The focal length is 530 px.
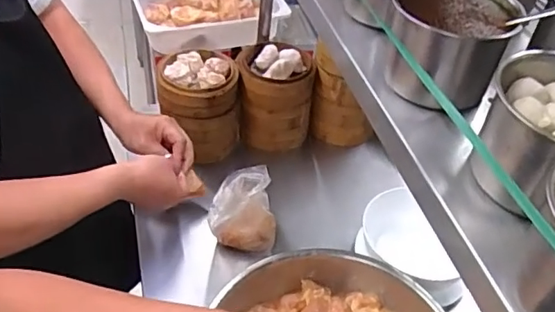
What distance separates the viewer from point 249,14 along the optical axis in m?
1.557

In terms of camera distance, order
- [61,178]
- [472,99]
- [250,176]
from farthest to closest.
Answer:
[250,176] > [61,178] > [472,99]

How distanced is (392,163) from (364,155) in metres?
0.062

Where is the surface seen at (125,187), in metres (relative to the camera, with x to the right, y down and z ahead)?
(-0.217, 0.045, 0.765)

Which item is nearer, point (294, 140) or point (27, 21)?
point (27, 21)

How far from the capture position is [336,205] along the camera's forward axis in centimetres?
104.1

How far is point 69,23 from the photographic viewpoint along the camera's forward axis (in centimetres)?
94.4

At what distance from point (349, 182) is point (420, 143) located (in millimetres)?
524

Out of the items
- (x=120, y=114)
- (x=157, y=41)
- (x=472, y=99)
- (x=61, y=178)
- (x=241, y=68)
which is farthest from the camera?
(x=157, y=41)

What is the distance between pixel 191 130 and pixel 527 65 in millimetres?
653

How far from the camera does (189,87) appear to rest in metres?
0.959

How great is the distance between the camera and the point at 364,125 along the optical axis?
1078mm

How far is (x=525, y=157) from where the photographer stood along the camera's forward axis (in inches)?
15.94

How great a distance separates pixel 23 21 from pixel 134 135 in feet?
0.769

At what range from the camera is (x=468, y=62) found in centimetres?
48.4

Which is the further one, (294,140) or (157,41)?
(157,41)

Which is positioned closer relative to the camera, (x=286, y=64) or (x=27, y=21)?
(x=27, y=21)

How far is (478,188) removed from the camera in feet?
1.507

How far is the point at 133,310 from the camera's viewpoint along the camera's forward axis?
452mm

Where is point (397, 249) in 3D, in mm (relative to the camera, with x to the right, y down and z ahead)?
(206, 160, 900)

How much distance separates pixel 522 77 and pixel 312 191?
0.652 m

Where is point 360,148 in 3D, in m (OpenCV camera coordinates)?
(0.172, -0.017, 1.095)

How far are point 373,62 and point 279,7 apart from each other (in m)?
1.025
